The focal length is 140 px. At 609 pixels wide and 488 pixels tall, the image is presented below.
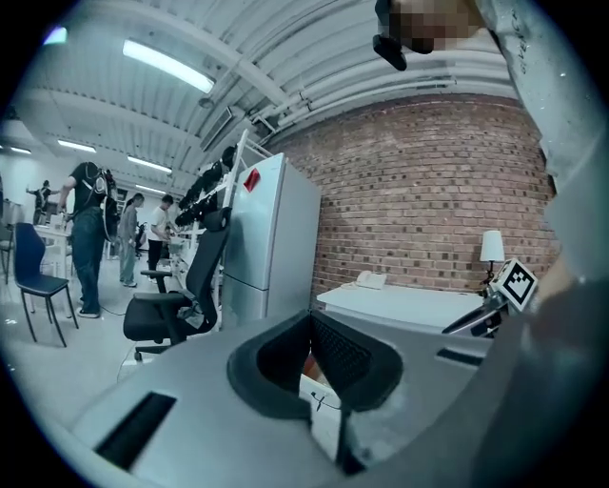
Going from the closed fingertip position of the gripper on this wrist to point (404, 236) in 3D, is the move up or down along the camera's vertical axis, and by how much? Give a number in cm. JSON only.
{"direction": "up", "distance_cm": 8.8}

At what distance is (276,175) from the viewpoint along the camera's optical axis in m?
0.808

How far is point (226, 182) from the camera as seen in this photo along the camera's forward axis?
108.6cm

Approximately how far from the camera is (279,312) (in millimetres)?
867

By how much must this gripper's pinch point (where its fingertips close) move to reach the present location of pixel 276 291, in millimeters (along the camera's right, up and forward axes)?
(-194, -249, 731)

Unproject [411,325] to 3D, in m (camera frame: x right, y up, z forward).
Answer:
(0.331, -0.265, 0.358)

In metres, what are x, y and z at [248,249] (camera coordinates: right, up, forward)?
(-0.361, -0.047, 0.855)

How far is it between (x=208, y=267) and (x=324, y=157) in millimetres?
1408

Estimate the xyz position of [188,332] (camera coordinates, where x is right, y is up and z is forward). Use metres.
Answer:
(-0.614, -0.471, 0.548)

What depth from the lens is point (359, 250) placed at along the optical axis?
1.070 m

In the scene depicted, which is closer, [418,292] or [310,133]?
[418,292]

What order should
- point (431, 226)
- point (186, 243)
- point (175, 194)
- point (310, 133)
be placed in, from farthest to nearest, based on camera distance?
point (175, 194)
point (186, 243)
point (310, 133)
point (431, 226)

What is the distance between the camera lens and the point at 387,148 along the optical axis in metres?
1.000

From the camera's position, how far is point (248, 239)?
868 millimetres

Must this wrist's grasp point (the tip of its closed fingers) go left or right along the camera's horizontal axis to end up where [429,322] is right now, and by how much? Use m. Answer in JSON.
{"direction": "right", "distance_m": 0.381}

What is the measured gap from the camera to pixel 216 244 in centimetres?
77.1

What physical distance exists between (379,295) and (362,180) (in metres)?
0.920

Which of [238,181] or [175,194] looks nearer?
[238,181]

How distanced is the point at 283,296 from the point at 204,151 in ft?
9.664

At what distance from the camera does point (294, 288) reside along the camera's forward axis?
0.992 m

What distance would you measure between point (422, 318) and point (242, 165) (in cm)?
155.9

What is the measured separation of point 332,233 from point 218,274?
3.246 feet

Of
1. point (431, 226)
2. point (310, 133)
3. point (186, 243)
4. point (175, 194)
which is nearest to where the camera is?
point (431, 226)

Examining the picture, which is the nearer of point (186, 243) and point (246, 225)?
point (246, 225)

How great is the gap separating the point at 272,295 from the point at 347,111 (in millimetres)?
1948

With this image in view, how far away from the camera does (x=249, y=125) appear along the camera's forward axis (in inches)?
62.03

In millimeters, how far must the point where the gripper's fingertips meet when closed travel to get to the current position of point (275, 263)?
748
